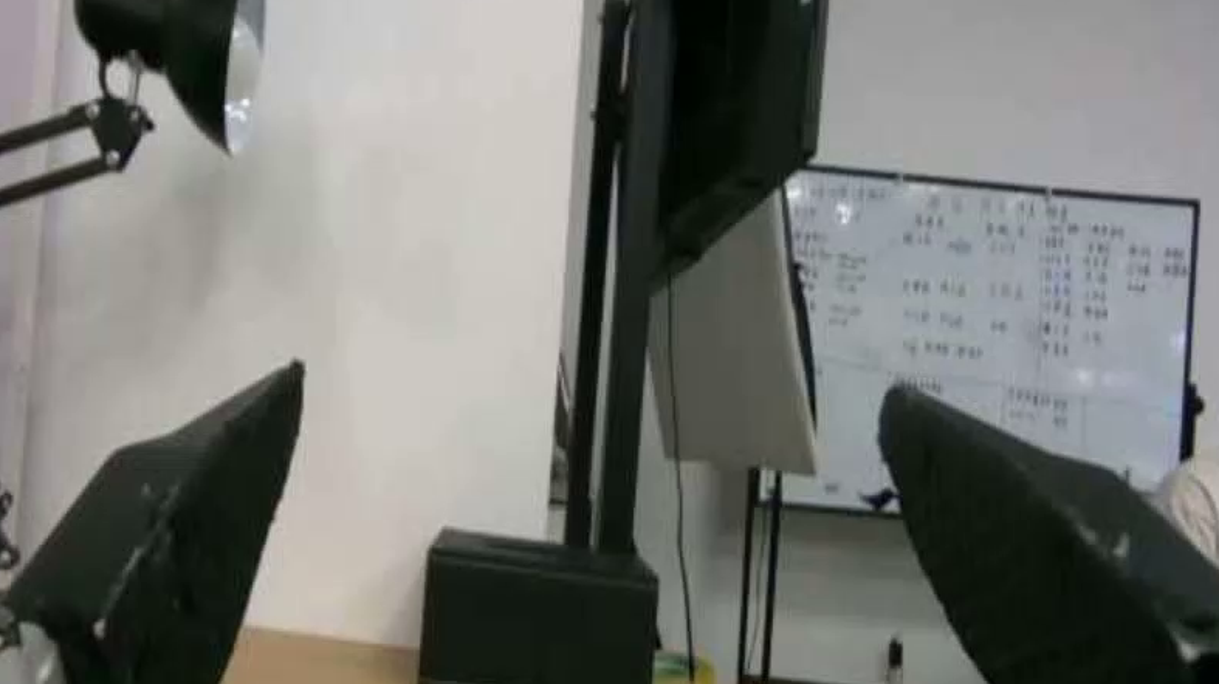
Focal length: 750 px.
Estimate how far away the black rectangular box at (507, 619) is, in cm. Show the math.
Real size ~ 19.7 cm
Endpoints: (425, 609), (654, 637)
Size in pixels = sqrt((654 - 425)**2 + (637 - 609)**2) = 231 px
Distance = focal length * real size / size in pixels = 750 * 19.7 / 231 = 64.0 cm
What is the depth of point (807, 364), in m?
1.881
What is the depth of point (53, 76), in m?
0.764
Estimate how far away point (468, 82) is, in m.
0.782
